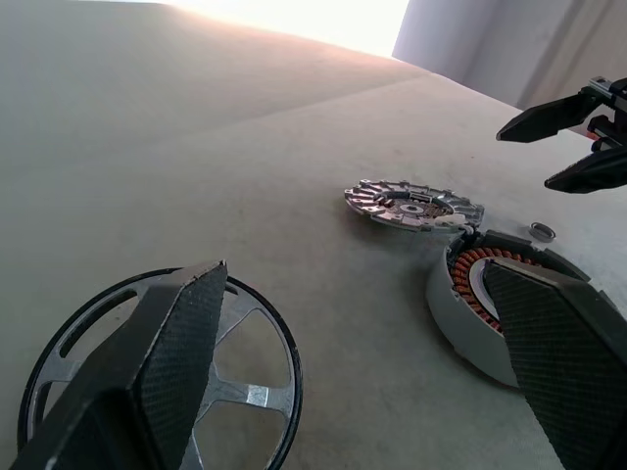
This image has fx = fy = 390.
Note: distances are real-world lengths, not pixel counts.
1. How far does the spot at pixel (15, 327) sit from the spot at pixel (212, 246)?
roughly 9.2 cm
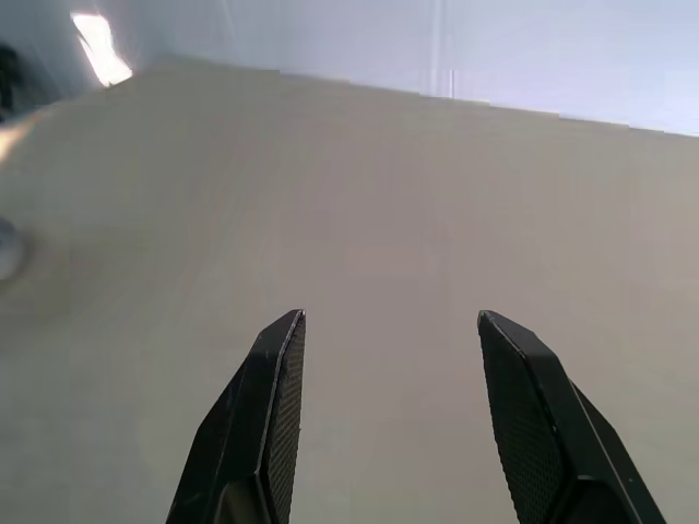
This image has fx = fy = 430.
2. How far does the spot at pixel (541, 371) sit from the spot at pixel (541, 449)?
roughly 1.3 cm
